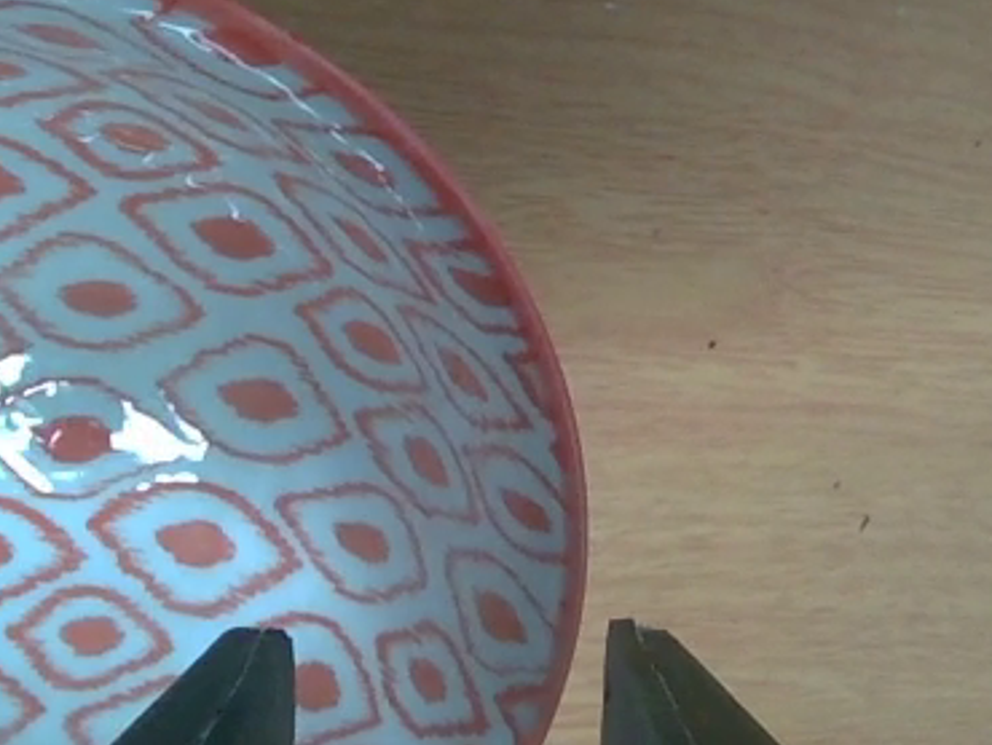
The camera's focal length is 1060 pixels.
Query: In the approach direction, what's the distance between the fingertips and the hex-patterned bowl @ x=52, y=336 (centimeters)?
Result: 6.2
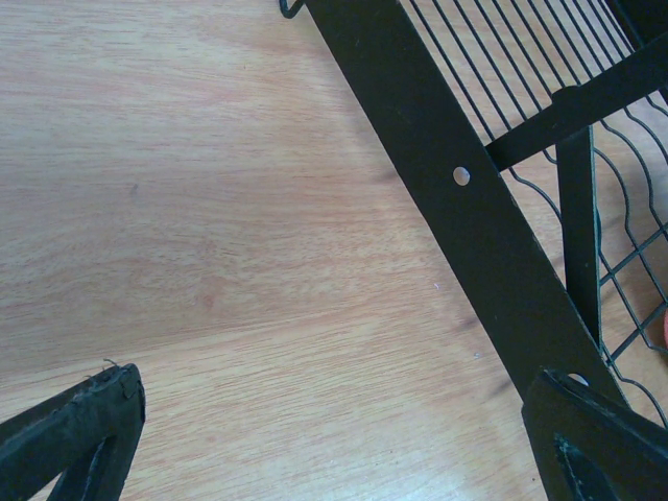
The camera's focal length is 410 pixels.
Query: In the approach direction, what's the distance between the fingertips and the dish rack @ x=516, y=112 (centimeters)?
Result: 21.0
